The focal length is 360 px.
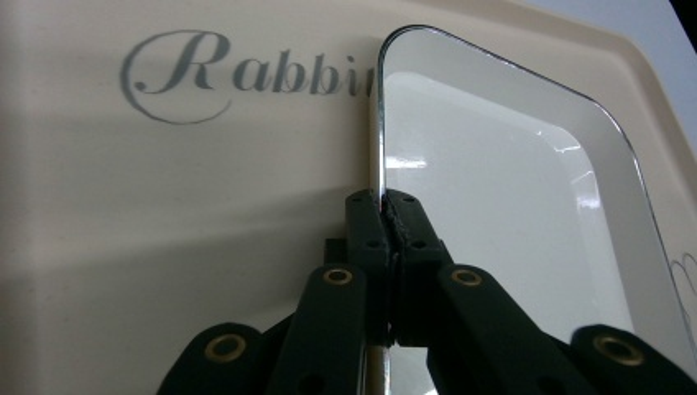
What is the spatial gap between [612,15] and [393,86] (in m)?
0.287

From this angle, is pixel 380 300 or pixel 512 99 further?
pixel 512 99

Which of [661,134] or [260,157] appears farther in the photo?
[661,134]

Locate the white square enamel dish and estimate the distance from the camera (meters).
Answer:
(492, 204), 0.163 meters

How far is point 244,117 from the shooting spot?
4.61 inches

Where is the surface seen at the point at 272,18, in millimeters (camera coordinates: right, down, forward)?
(-29, -67, 133)

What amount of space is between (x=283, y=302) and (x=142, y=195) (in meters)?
0.050

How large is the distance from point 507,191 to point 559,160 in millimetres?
53

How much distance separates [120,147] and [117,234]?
24 millimetres

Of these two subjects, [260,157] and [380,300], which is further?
[260,157]

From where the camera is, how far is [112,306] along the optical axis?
0.087 metres

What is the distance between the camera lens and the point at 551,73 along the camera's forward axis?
22.2 centimetres

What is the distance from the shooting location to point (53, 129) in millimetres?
91

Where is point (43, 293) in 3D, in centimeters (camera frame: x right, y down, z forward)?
(-7.0, 2.2, 8.1)

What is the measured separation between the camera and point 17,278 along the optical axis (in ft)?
0.256

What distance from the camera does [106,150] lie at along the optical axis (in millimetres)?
96

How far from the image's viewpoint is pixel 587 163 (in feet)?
0.679

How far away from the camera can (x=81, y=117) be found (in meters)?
0.095
